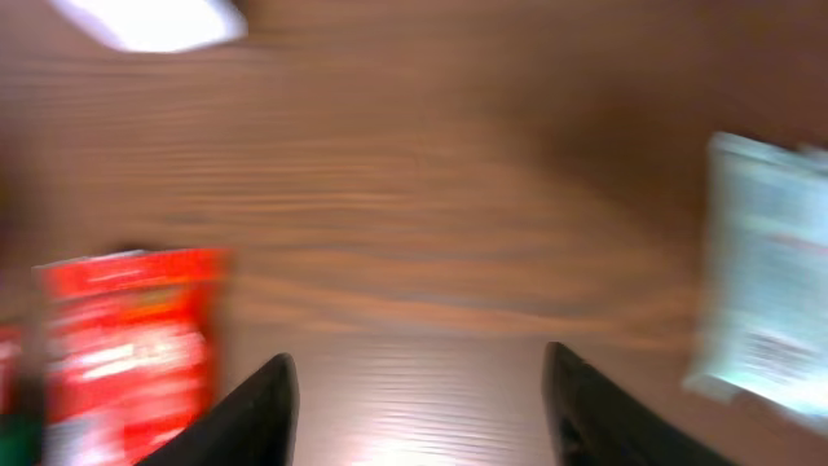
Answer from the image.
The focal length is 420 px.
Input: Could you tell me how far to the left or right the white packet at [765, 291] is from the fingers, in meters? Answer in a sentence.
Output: Relative to the jaws, the side-to-side position of the white packet at [765, 291] is 0.183 meters to the right.
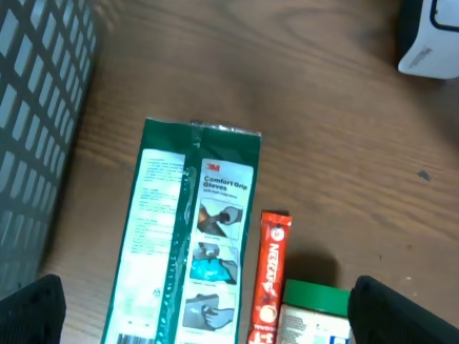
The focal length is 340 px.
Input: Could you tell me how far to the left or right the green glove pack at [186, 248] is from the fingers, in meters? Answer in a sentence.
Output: Relative to the jaws, the side-to-side position of the green glove pack at [186, 248] is 0.018 meters to the left.
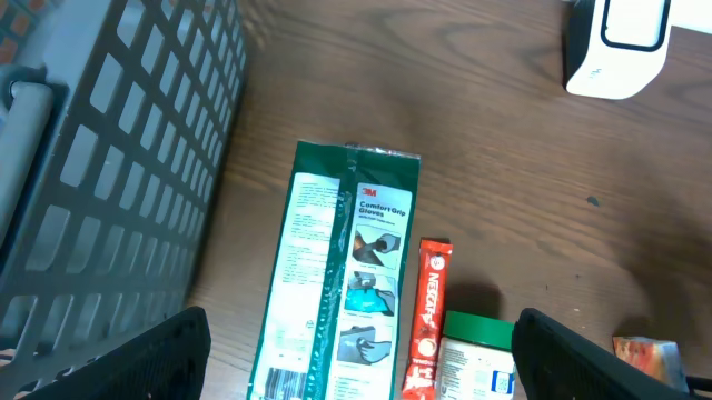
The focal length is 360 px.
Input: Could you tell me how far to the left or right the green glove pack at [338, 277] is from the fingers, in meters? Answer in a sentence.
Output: Relative to the jaws, the side-to-side position of the green glove pack at [338, 277] is 0.019 meters to the left.
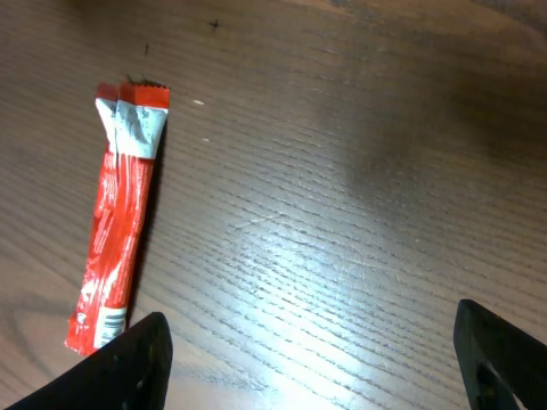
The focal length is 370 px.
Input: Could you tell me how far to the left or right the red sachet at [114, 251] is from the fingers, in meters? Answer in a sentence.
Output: Relative to the jaws, the side-to-side position of the red sachet at [114, 251] is 0.099 meters to the left.
